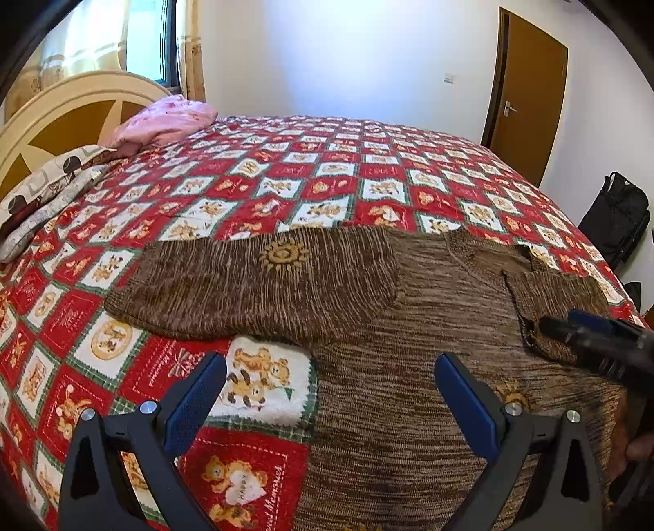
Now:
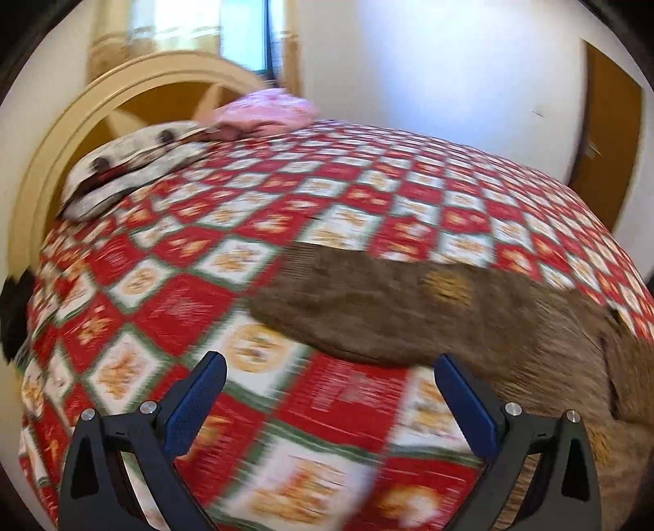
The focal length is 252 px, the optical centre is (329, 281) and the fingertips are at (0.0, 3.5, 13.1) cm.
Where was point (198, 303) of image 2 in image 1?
[78, 311]
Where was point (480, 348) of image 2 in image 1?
[310, 311]
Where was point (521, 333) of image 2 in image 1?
[371, 288]
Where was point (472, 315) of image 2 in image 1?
[306, 278]
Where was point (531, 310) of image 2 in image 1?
[389, 263]
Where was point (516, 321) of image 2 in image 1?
[366, 276]
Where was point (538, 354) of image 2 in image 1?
[396, 309]
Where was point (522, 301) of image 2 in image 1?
[378, 254]
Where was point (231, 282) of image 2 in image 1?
[101, 288]
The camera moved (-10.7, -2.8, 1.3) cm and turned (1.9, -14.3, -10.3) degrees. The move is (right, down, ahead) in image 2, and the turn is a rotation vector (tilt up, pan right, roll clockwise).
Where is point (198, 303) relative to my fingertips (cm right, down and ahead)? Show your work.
In image 1: (78, 311)
Lens distortion: too large to triangulate
Estimated depth ≈ 23.4 cm
Right of the camera ≈ -13.6 cm
Down from the camera ≈ 2.2 cm
Offset = (right, down, depth) − fingertips = (-13.6, 2.2, 23.4) − (0.0, 3.5, 13.1) = (-13.6, -1.3, 10.3) cm
Between the fingers? no
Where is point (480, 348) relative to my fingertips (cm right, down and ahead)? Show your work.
In image 1: (310, 311)
Lens distortion: too large to triangulate
Estimated depth ≈ 19.4 cm
Right of the camera ≈ 13.8 cm
Down from the camera ≈ 6.1 cm
Offset = (right, down, depth) − fingertips = (13.8, 6.1, 19.4) − (0.0, 3.5, 13.1) = (13.8, 2.6, 6.3) cm
Between the fingers? no
